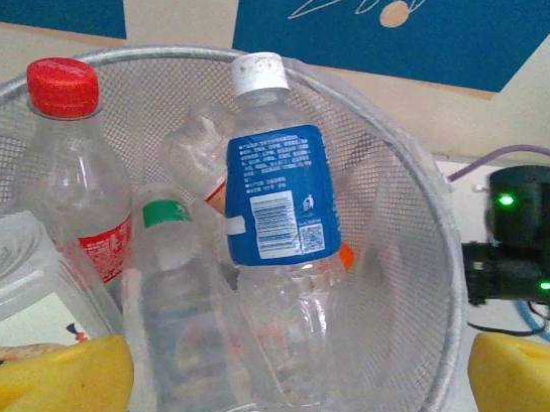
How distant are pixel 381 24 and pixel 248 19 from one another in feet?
0.543

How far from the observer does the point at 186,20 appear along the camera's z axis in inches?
18.26

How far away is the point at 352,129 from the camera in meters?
0.265

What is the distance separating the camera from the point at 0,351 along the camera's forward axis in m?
0.145

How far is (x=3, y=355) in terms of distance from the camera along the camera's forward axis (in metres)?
0.145

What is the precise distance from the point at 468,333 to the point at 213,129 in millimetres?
427

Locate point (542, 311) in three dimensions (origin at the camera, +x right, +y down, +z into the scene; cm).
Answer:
(36.9, 14.6, 52.5)

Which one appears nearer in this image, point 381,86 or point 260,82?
point 260,82

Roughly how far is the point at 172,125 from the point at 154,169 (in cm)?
3.4

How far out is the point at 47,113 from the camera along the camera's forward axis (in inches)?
7.55

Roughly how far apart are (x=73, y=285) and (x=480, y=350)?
16.0cm

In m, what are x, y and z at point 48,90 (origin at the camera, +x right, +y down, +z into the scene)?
(-0.103, -0.053, 0.185)

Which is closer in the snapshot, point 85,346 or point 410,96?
point 85,346

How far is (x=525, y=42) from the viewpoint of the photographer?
526 millimetres

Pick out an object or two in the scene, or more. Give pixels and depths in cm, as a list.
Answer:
- white cap (260,74): 21.1 cm

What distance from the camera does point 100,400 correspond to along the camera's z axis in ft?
0.270

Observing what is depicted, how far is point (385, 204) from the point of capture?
9.80 inches

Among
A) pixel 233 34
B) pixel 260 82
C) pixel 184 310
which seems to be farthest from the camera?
pixel 233 34
